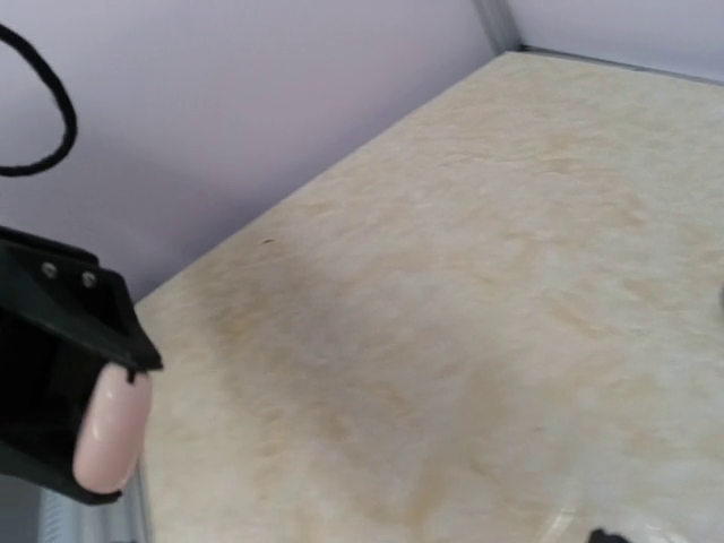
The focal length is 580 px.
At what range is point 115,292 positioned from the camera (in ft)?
0.790

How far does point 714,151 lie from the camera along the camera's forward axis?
466mm

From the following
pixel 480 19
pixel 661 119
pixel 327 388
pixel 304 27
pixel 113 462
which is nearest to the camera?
pixel 113 462

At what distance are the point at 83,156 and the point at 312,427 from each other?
1.736 feet

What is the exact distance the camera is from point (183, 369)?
24.04 inches

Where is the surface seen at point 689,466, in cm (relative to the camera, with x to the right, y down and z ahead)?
(18.7, 10.9, 28.8)

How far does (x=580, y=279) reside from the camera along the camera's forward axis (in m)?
0.436

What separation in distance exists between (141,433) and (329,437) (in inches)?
10.60

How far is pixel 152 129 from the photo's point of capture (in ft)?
2.515

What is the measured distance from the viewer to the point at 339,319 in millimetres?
547

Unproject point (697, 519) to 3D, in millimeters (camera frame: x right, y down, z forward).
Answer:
(180, 131, 265)

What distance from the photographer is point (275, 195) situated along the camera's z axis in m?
0.876

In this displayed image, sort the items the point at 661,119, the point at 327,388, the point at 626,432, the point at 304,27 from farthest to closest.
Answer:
the point at 304,27 → the point at 661,119 → the point at 327,388 → the point at 626,432

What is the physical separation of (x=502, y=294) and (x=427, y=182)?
236 millimetres

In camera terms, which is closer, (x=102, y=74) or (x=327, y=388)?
(x=327, y=388)

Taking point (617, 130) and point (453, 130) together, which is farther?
point (453, 130)

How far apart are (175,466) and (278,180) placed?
49.2cm

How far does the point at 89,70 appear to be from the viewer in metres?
0.702

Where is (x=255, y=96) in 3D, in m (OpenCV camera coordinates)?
(-0.146, -0.252, 0.805)

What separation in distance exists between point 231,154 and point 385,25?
0.303 meters

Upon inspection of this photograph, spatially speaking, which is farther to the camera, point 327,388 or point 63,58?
point 63,58

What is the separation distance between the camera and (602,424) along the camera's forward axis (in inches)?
13.24

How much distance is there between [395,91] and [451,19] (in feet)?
0.492
